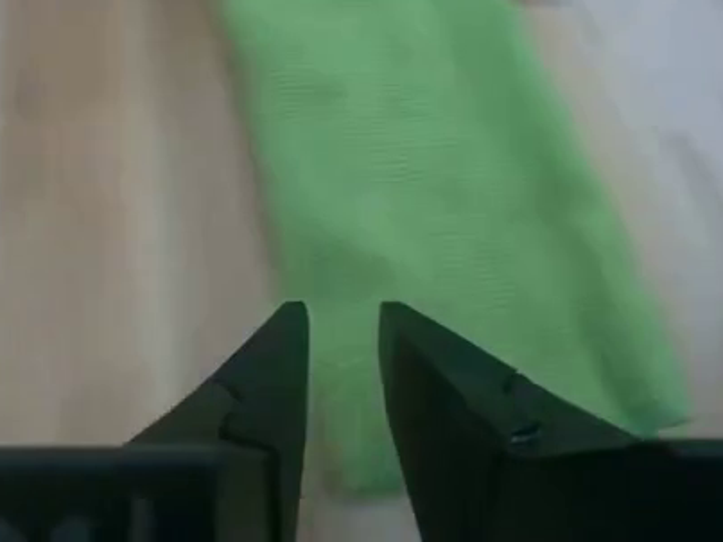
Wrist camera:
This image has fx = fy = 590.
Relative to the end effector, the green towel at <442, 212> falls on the right.
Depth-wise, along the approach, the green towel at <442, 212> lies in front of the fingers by 0.064 m.
